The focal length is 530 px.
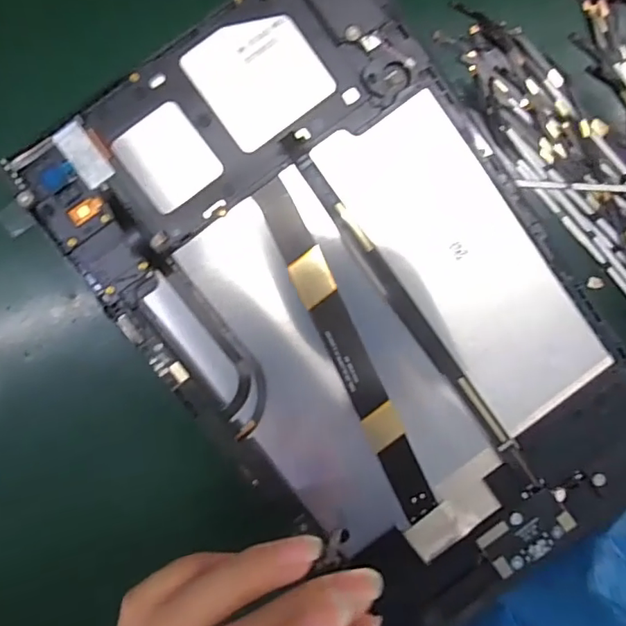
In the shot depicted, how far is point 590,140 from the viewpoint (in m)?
0.27

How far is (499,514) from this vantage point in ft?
0.70

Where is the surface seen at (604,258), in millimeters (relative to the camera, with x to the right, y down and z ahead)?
(152, -29, 275)

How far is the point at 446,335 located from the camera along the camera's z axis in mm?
403

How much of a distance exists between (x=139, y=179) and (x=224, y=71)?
0.05 m

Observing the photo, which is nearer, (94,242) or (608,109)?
(94,242)

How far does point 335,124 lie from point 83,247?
0.334 ft

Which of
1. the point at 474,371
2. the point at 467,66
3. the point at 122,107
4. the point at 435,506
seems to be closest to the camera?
the point at 122,107

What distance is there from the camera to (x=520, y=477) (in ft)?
0.70

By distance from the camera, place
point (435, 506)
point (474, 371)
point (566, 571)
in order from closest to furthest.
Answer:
point (435, 506) < point (566, 571) < point (474, 371)

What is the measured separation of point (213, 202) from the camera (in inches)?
7.66

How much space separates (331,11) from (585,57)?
15.6 centimetres

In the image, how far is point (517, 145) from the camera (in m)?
0.27

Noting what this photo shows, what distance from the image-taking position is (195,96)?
0.19 metres

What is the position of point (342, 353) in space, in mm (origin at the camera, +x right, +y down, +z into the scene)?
(11, 15, 203)

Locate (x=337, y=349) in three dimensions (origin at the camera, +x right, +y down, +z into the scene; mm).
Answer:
(9, 13, 203)

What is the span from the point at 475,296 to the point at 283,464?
0.757 ft

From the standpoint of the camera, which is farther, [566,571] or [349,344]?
[566,571]

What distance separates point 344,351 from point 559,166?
159 millimetres

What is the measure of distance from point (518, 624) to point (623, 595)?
7.4 cm

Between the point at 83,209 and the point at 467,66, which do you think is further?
the point at 467,66

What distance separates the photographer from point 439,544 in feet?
0.70

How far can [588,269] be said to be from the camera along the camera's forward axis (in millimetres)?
276
